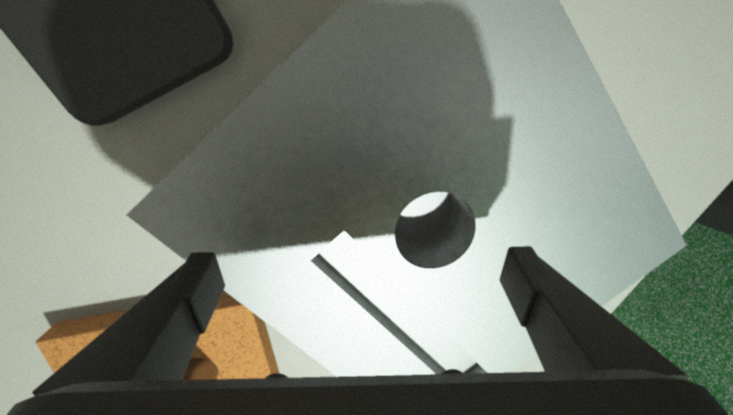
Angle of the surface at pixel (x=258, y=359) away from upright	90°
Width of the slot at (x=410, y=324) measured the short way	0.02 m
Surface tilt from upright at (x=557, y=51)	90°
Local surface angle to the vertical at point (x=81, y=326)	0°
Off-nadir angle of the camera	21°
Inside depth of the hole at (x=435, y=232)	0.03 m
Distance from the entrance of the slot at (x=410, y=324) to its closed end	0.01 m
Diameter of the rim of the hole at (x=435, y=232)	0.04 m
